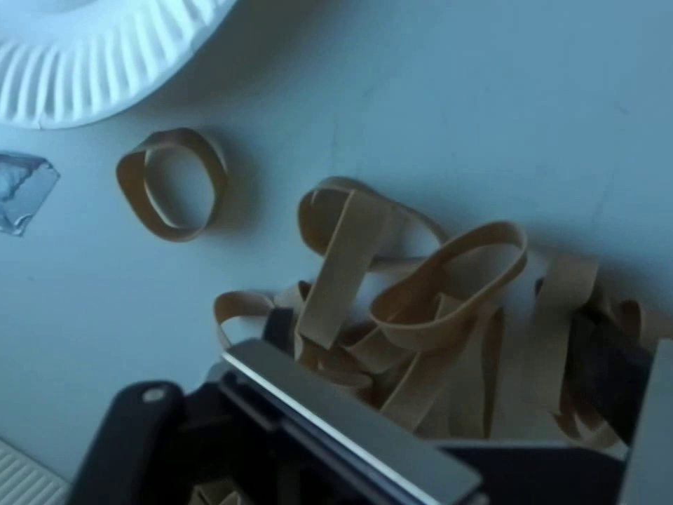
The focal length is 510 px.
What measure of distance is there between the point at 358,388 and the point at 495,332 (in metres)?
0.05

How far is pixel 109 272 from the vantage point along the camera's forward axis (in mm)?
234

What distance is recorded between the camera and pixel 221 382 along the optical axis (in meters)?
0.11

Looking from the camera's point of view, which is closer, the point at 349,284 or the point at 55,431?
the point at 349,284

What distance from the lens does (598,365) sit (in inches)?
5.68

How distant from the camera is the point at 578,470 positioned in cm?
8.7

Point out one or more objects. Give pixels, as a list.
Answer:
- lone band (136,189)
- bands (439,337)

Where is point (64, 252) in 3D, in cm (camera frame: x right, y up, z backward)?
(-12.6, 0.0, -23.9)

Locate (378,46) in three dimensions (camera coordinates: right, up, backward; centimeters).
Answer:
(1.3, 6.5, -16.2)

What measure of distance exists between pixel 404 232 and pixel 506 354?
5.8 centimetres

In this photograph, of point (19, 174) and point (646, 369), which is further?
point (19, 174)

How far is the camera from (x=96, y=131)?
8.22 inches

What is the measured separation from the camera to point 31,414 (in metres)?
0.29

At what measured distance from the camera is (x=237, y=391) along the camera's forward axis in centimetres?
10.6

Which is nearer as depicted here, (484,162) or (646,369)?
(646,369)

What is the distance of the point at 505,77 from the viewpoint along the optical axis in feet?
0.51

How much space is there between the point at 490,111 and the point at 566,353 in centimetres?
7.9

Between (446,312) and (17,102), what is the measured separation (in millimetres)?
184
